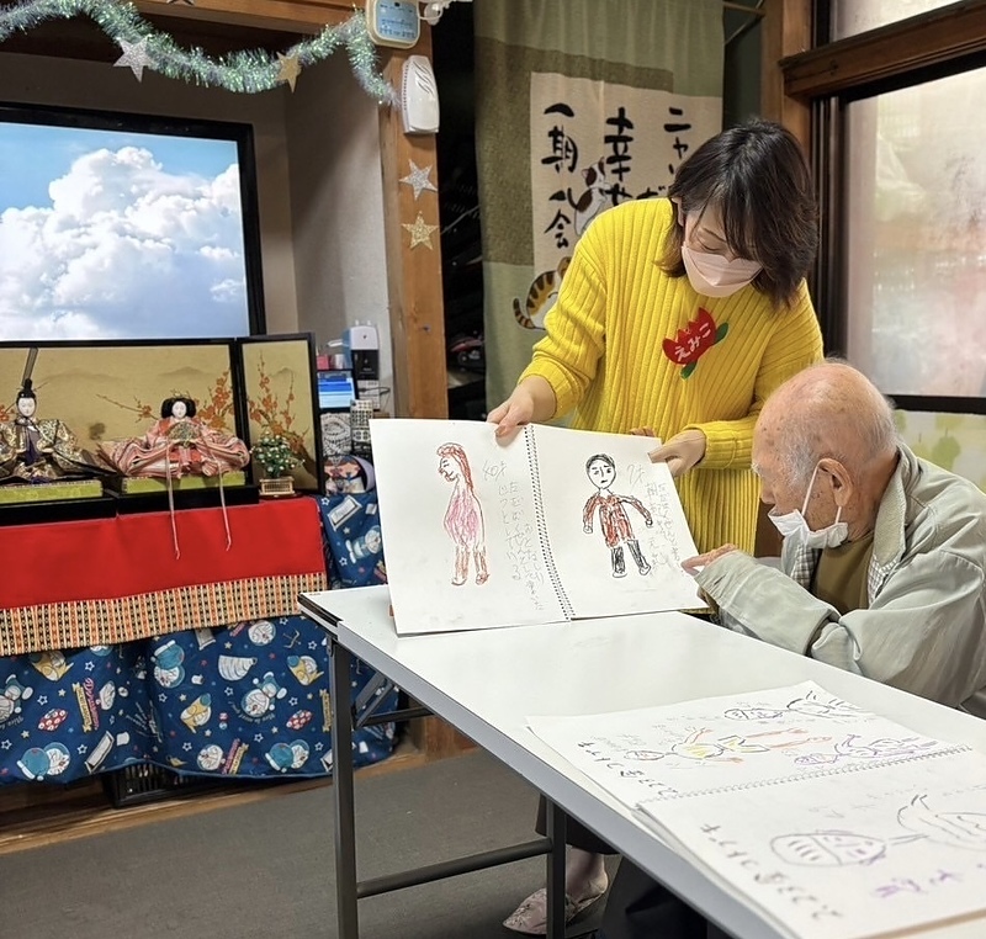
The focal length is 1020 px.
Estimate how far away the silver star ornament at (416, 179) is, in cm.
266.4
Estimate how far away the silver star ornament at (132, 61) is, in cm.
236.9
